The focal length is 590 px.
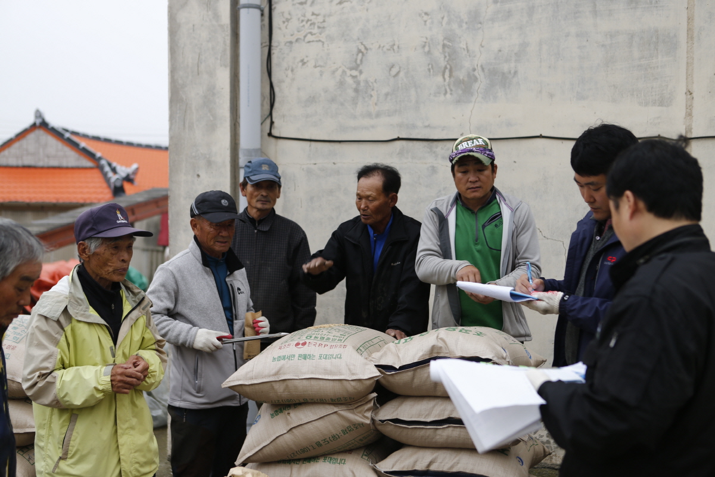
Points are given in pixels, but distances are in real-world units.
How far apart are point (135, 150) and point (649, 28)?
21.9 meters

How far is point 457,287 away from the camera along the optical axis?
3168 mm

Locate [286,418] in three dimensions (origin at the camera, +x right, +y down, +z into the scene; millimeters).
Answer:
(-329, 838, 2758)

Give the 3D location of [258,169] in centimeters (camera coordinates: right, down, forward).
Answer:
(-64, -44, 380)

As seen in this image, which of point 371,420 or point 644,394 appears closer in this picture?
point 644,394

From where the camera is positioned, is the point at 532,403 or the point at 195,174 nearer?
the point at 532,403

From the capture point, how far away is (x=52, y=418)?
8.18ft

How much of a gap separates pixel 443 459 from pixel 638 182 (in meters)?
1.66

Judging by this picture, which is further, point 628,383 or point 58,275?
point 58,275

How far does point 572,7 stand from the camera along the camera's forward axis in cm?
405

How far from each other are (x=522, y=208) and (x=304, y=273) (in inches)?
51.3

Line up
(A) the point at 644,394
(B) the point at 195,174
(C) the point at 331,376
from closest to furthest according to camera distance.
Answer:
(A) the point at 644,394
(C) the point at 331,376
(B) the point at 195,174

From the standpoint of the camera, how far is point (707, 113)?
3848 millimetres

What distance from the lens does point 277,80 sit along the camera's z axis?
476 cm

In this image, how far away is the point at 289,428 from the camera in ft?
8.94

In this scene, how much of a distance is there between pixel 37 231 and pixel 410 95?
9644 millimetres

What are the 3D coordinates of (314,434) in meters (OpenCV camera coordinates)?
(-0.19, 0.89, 2.69)

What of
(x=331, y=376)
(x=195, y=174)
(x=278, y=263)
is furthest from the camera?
(x=195, y=174)

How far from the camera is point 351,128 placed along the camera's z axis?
4.58m

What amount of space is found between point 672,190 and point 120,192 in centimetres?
1881

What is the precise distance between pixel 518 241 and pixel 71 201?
17.1 m

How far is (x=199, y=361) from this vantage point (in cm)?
305

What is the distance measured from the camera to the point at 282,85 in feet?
15.6
